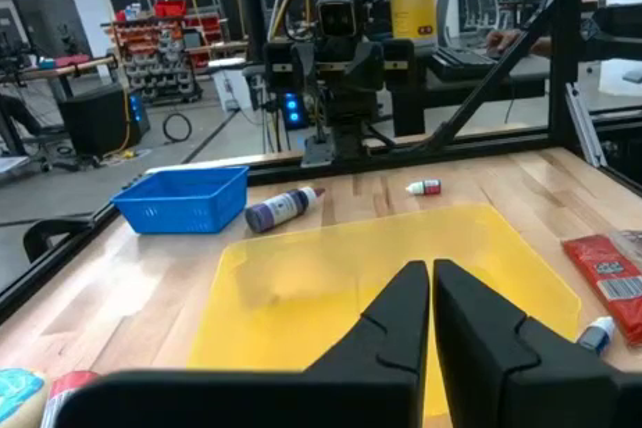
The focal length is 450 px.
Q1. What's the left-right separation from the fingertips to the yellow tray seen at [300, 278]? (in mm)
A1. left by 102

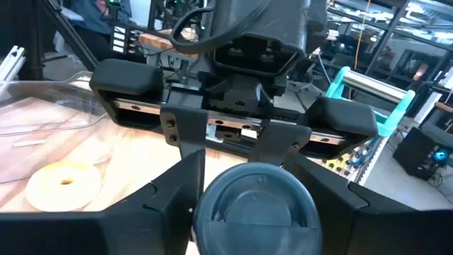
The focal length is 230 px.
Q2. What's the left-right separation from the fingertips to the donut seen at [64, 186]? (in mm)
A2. left by 223

